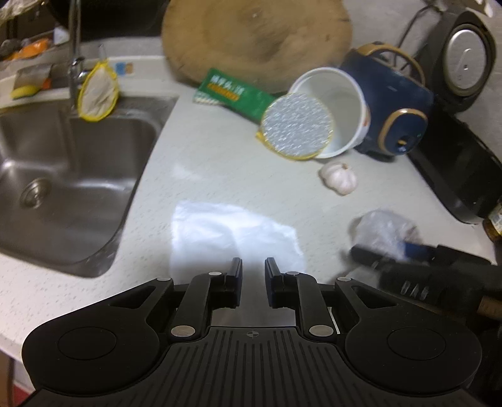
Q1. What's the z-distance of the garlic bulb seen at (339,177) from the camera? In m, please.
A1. That's 0.304 m.

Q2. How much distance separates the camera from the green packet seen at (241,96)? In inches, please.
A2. Maybe 15.2 in.

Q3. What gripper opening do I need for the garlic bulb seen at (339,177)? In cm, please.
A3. Something like 5.5 cm.

